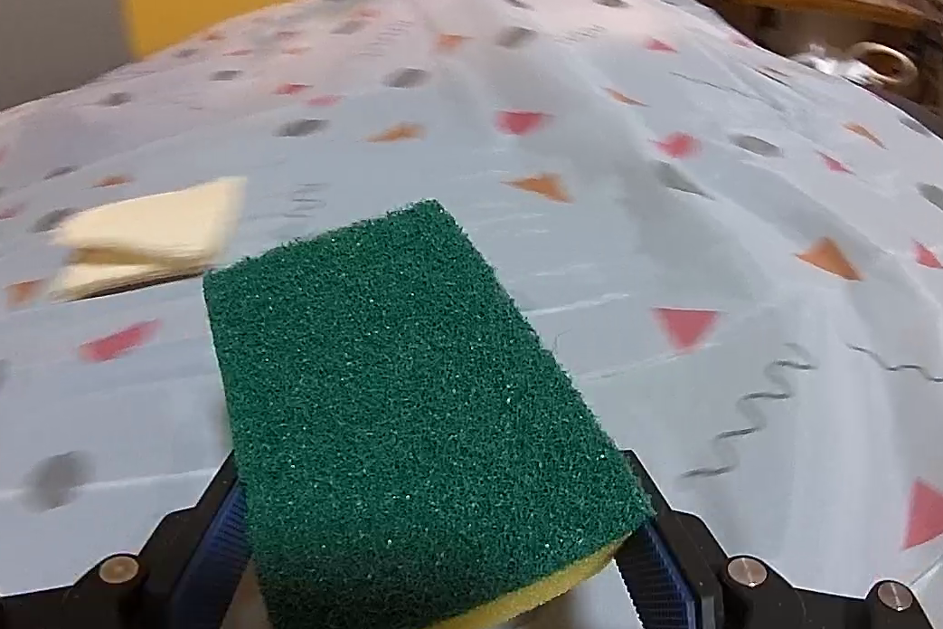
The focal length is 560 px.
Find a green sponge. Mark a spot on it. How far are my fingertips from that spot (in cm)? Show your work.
Where the fingertips would meet: pixel (434, 461), depth: about 12.9 cm
Green sponge: pixel (432, 482), depth: about 9.3 cm
Ahead = object depth - fingertip depth = 9.3 - 12.9 = -3.6 cm
Right of the fingertips: about -0.1 cm
Down from the fingertips: about -0.6 cm
Distance = sqrt(ahead^2 + right^2 + down^2) = sqrt((-3.6)^2 + (-0.1)^2 + (-0.6)^2) = 3.7 cm
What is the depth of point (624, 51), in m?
0.393
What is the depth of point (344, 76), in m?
0.452
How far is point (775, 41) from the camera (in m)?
0.772
